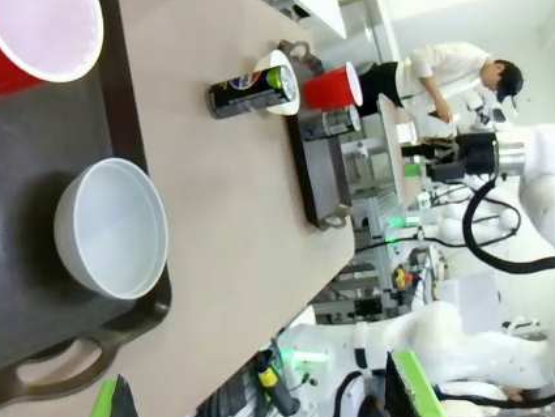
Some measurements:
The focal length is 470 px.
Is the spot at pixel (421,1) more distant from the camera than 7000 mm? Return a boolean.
False
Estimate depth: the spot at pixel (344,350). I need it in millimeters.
1116 mm
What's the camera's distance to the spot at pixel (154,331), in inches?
19.0 in
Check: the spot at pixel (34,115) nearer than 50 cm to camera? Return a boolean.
True
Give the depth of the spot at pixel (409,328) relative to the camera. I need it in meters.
1.072 m
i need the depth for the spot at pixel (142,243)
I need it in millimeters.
418 mm
